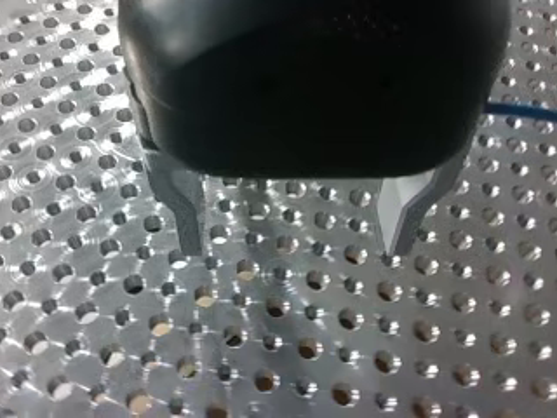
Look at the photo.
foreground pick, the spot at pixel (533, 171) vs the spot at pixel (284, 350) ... spot at pixel (284, 350)
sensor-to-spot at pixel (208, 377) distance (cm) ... 18.6
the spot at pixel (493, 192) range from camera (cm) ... 24.0
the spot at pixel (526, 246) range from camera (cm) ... 22.5
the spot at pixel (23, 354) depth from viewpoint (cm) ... 18.6
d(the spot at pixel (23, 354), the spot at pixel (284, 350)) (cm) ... 9.4
